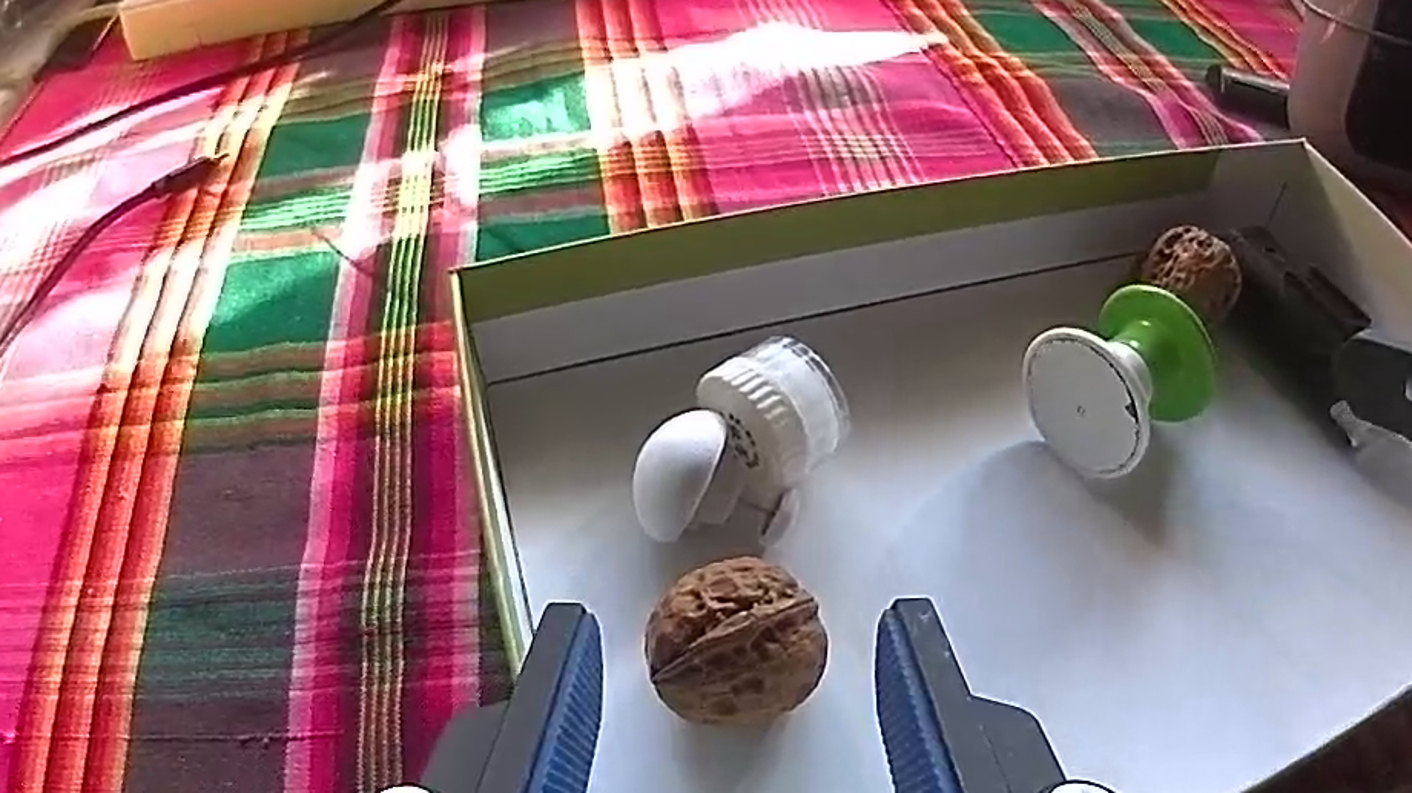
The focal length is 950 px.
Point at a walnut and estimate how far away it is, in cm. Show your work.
Location: (737, 643)
Endpoints: (648, 662), (820, 622)
Apparent size = sqrt((820 - 648)^2 + (662 - 622)^2) = 177 px
Physical size ≈ 2.9 cm
Depth = focal length * physical size / apparent size = 950 * 2.9 / 177 = 15.6 cm
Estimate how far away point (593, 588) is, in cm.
17.6
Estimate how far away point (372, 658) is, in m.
0.17
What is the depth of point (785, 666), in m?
0.15
